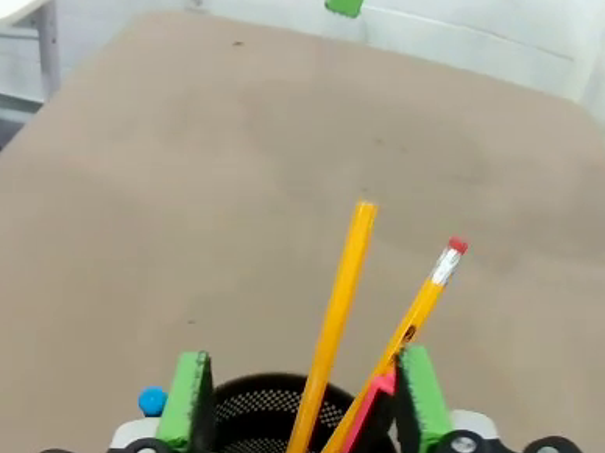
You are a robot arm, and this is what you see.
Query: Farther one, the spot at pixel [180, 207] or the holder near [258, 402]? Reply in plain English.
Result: Comparing the spot at pixel [180, 207] with the holder near [258, 402], the object at greater depth is the spot at pixel [180, 207].
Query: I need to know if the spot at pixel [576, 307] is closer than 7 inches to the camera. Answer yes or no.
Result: no
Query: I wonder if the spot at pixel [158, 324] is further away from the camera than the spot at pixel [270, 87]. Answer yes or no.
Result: no
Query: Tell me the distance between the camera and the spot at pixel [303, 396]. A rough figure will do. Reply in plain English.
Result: The estimated depth of the spot at pixel [303, 396] from the camera is 8 inches.
